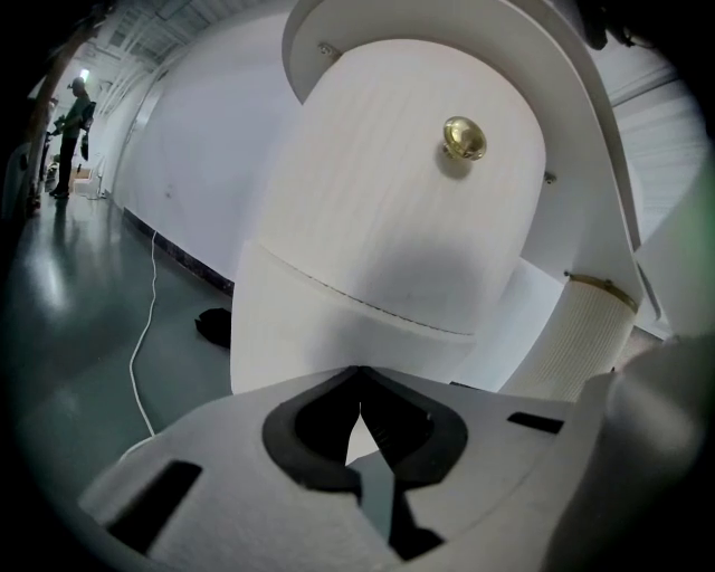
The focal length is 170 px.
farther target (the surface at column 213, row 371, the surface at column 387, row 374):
The surface at column 213, row 371.
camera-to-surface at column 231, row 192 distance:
64.8 cm.
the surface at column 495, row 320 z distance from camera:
63.3 cm.
